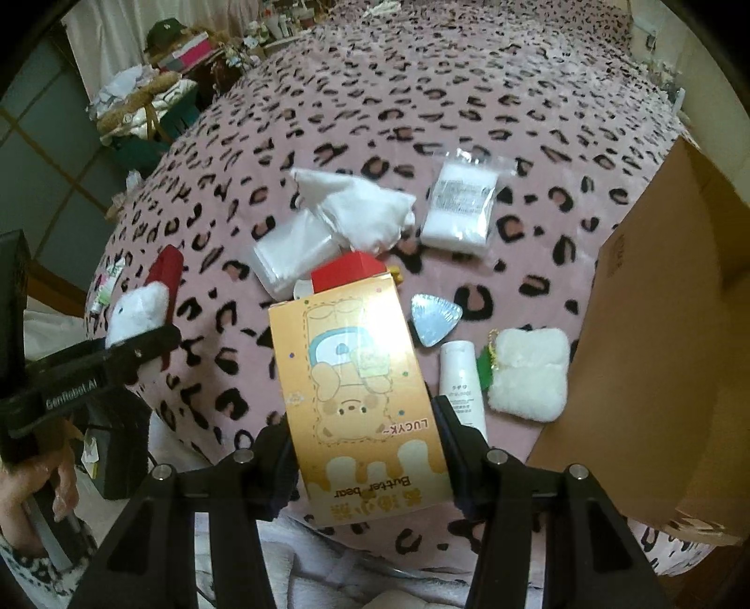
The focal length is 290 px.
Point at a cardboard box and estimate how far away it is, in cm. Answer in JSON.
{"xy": [368, 449], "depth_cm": 8.4}
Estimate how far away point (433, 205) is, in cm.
24.1
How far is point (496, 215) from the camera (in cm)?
25.0
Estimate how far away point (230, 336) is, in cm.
27.2
